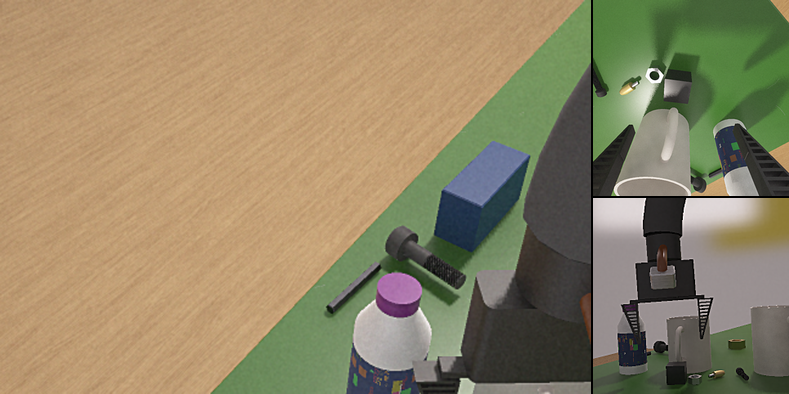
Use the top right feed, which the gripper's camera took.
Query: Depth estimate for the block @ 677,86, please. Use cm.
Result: roughly 14.0cm
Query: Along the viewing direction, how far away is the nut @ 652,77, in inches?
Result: roughly 6.3in
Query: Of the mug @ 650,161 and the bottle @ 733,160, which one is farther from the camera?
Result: the bottle
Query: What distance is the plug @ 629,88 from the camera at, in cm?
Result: roughly 15.9cm
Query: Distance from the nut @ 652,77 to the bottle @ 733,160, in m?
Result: roughly 0.144m
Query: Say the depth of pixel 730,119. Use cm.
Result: roughly 21.0cm
